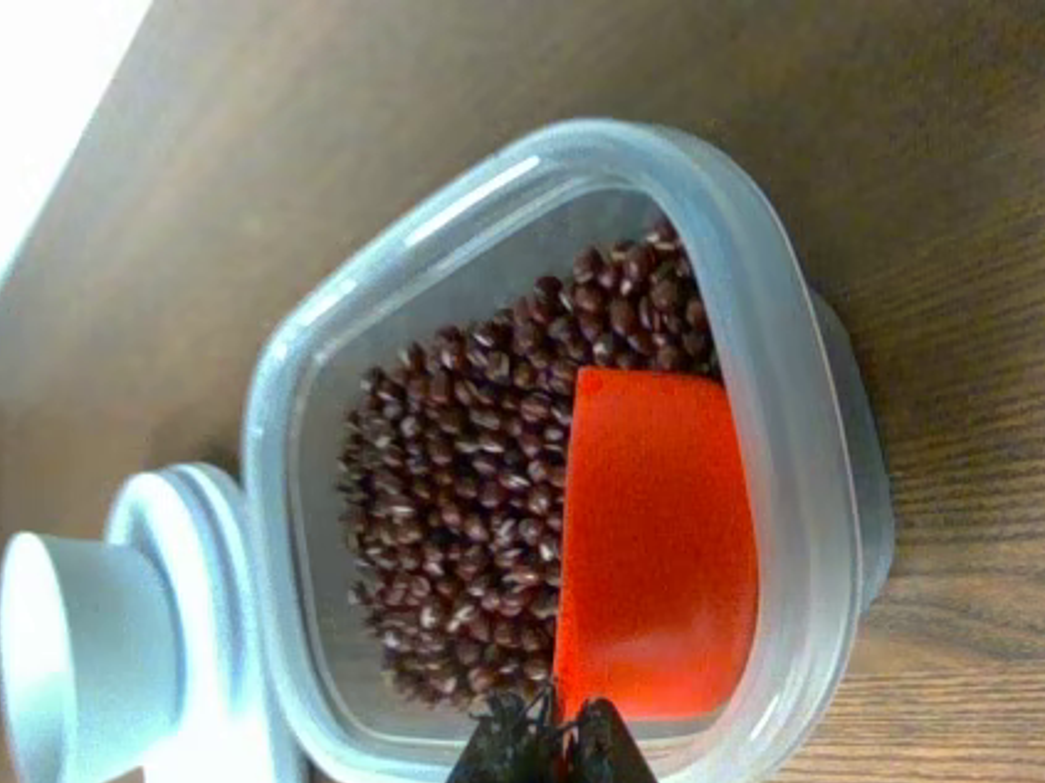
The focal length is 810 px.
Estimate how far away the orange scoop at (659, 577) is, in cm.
12.1
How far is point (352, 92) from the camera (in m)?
0.32
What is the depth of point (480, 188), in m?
0.15
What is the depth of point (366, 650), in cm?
21.4
